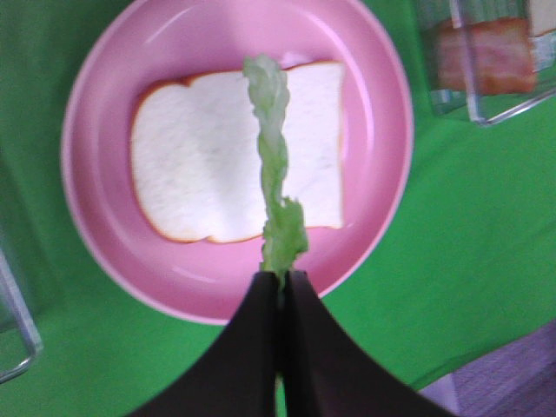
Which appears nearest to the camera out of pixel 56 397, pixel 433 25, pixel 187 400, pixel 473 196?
pixel 187 400

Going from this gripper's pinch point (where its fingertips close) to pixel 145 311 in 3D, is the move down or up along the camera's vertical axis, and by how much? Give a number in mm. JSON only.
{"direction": "down", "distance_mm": 45}

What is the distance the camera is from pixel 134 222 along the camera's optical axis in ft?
0.823

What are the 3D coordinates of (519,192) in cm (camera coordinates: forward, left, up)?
(37.2, -20.9, -0.2)

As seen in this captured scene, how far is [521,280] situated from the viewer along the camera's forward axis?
0.390 metres

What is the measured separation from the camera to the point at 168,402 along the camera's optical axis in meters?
0.062

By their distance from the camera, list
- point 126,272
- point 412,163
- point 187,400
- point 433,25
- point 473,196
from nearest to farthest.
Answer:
point 187,400 < point 126,272 < point 433,25 < point 412,163 < point 473,196

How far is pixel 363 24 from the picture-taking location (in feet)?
0.860

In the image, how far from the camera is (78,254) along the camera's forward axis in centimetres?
25.3

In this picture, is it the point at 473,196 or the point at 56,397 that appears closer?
the point at 56,397

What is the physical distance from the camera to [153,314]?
0.896 feet

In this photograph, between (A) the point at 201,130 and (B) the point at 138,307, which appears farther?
(B) the point at 138,307

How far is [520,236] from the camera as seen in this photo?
1.253 feet

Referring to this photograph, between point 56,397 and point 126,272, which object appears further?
point 56,397

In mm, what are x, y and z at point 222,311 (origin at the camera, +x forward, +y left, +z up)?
(263, 33, -75)

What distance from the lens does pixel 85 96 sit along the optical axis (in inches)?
8.66

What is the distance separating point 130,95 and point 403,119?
0.560 ft

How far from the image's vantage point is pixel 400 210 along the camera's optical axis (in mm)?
331

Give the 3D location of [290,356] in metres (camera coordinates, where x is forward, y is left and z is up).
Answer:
(0.091, -0.003, -0.035)

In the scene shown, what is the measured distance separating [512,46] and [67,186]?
0.249 meters

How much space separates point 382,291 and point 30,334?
23.9 centimetres

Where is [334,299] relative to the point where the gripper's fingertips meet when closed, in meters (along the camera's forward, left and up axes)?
(0.200, -0.044, -0.050)

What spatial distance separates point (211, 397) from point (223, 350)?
0.015 meters

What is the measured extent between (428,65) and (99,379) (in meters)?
0.307

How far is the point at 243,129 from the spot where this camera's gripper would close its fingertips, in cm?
14.5

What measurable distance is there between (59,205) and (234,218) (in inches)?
3.91

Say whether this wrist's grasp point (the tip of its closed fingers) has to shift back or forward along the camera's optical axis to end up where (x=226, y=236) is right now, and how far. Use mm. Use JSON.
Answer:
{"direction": "forward", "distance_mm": 139}
